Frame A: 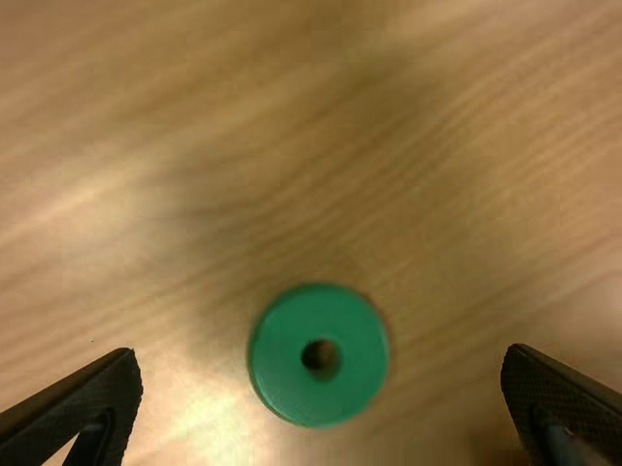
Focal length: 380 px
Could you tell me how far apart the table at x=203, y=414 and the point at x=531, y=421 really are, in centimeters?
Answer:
Estimated: 13.4 centimeters.
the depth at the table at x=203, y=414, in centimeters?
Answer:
The depth is 16.1 centimeters.
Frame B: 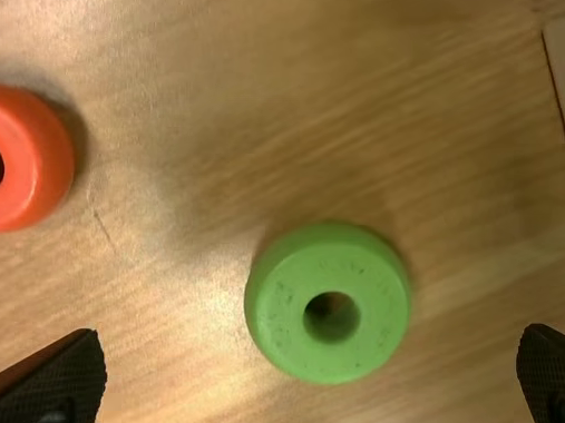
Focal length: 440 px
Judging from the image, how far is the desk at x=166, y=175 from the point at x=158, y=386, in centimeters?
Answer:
Around 7.8 centimeters, point to point.
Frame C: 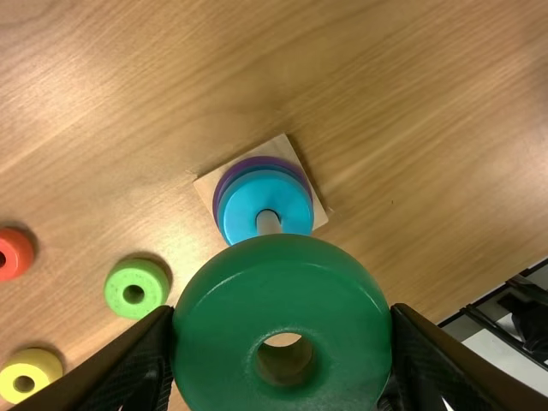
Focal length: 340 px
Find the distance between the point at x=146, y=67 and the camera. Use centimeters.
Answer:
26.1 centimeters or so.
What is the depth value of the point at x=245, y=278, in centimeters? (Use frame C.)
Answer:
Depth: 8.0 centimeters.
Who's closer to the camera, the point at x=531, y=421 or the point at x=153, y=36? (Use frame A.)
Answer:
The point at x=531, y=421, I think.
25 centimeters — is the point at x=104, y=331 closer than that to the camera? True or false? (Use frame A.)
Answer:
true
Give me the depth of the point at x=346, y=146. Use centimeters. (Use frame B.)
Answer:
Estimated at 14.0 centimeters.
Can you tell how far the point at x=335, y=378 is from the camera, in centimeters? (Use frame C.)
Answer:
The depth is 8.6 centimeters.
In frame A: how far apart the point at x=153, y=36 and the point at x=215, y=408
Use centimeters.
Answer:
roughly 16.5 centimeters
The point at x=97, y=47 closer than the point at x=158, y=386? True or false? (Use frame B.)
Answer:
true
